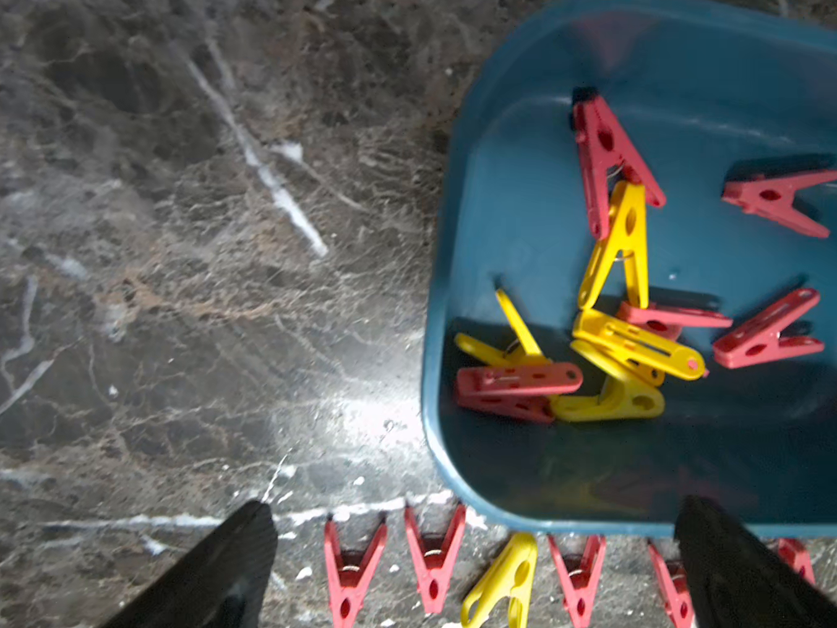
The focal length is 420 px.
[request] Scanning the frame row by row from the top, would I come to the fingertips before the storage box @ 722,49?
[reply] No.
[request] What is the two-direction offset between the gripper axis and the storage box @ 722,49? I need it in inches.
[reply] Right by 3.2 in, up by 3.5 in.
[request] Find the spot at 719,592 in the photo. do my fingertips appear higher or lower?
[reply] Higher.
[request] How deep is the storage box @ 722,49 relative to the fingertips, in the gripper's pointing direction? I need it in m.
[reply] ~0.088 m.
